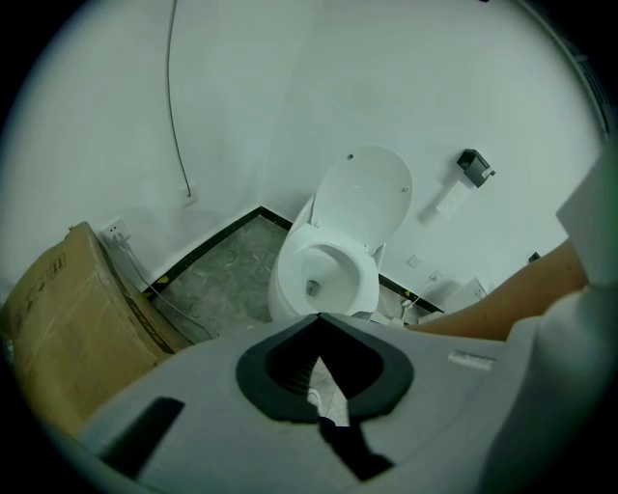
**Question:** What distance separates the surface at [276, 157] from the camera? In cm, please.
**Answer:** roughly 88.0 cm

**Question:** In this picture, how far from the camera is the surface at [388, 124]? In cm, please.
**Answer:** roughly 56.5 cm

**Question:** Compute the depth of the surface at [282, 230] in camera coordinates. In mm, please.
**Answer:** roughly 1181 mm

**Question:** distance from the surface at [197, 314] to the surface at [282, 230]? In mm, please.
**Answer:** roughly 832 mm

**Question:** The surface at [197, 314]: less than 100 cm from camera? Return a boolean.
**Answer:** true

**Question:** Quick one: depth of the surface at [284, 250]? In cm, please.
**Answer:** roughly 49.2 cm

